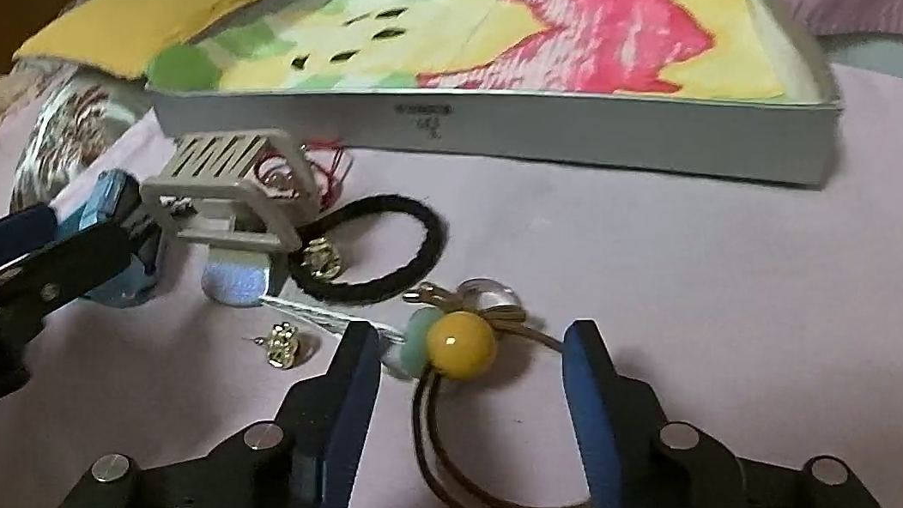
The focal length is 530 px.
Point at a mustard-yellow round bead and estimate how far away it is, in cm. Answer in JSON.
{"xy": [460, 341], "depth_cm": 13.0}
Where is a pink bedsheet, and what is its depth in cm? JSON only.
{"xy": [779, 314], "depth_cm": 14.2}
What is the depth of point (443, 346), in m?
0.131
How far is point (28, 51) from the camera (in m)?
0.550
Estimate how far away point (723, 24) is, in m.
0.296
